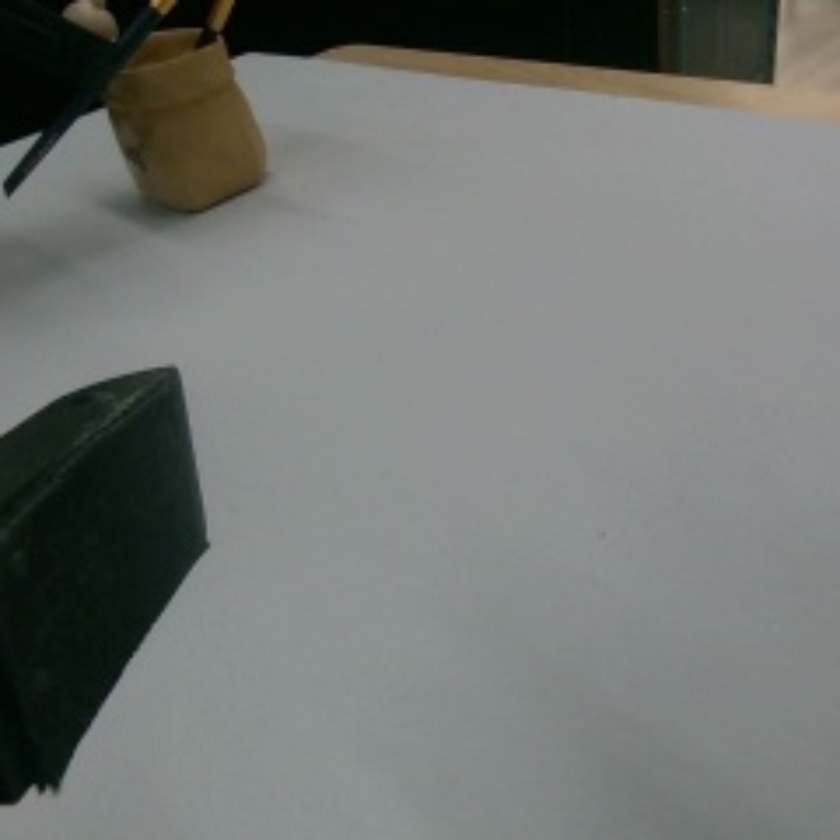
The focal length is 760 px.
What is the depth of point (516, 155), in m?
0.416
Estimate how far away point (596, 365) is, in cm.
26.3
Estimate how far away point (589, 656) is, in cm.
17.8
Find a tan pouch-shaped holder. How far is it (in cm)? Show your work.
Location: (183, 124)
Edges: (120, 147), (242, 94)
Apparent size = sqrt((242 - 120)^2 + (147 - 94)^2) = 133 px
Physical size: about 7.2 cm
Distance from the camera = focal length * physical size / apparent size = 760 * 7.2 / 133 = 41.1 cm
